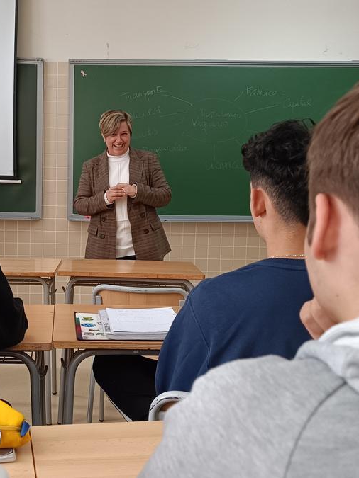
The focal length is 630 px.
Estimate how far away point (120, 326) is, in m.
2.43
